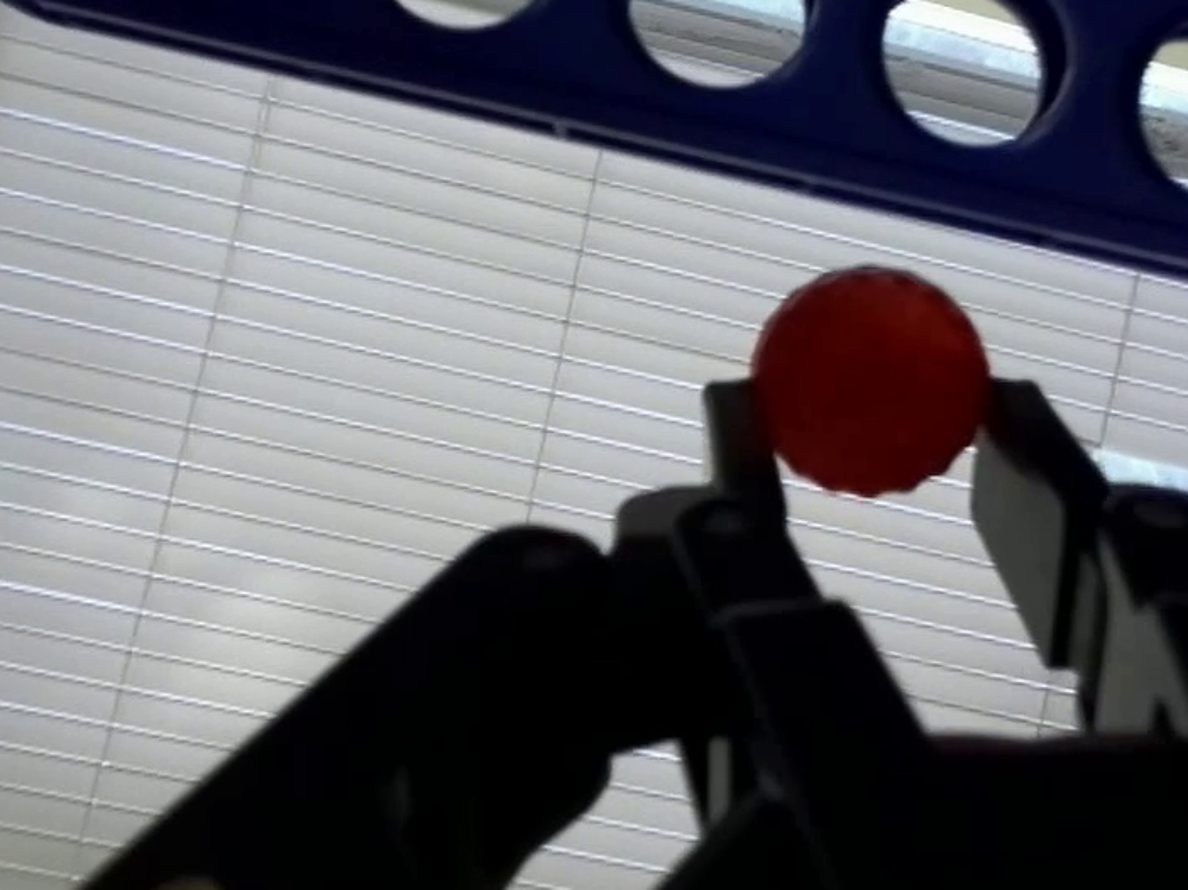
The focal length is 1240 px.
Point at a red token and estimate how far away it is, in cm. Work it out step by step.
Pixel: (869, 354)
Edges: (761, 408), (984, 352)
Span in pixels = √((984 - 761)² + (408 - 352)²) = 230 px
Real span ≈ 3.0 cm
Distance = focal length · real span / span in pixels = 1240 · 3.0 / 230 = 16.2 cm
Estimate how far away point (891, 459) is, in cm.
16.1
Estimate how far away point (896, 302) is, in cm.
16.2
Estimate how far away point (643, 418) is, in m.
0.719
